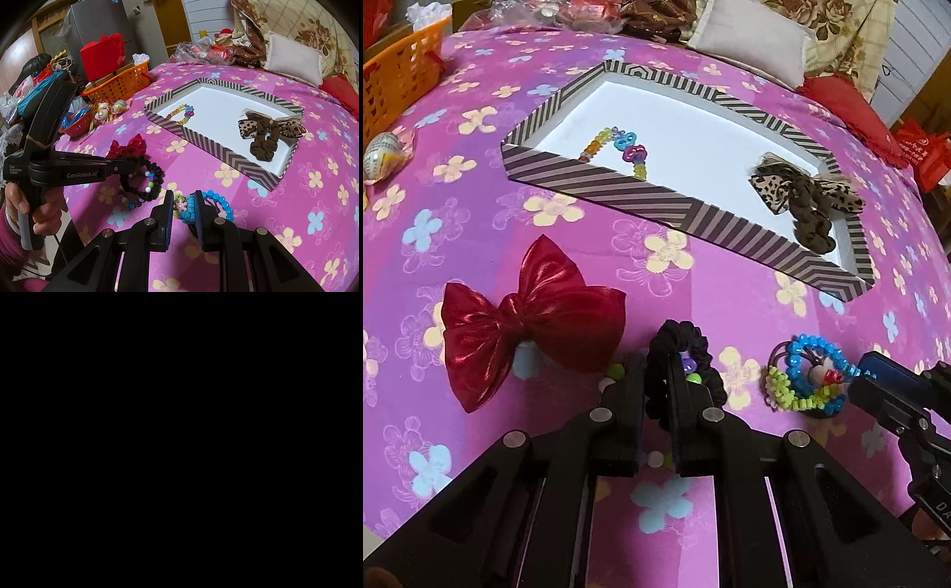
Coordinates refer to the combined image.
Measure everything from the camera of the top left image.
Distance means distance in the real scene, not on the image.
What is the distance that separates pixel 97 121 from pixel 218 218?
1.563ft

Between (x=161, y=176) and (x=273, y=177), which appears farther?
(x=161, y=176)

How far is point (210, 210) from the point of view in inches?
3.54

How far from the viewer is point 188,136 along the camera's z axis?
24.5cm

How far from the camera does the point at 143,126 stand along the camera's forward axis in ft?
1.095

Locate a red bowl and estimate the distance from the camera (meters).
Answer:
(78, 125), 0.367 meters

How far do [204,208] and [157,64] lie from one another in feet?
5.734

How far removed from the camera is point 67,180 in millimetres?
88

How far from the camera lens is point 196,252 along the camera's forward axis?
138 millimetres

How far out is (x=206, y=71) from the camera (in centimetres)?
55.2

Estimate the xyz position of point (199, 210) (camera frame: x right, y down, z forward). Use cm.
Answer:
(1.3, 3.5, 9.2)

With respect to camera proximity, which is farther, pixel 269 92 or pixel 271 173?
pixel 269 92

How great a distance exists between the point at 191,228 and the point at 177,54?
0.952m

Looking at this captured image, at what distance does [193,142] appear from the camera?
0.800ft

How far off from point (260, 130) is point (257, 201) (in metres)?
0.121

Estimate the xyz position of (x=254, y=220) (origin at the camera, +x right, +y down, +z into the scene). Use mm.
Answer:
(93, 77, 146)

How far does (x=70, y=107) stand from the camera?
0.830 meters

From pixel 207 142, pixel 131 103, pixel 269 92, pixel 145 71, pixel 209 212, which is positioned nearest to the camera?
pixel 209 212
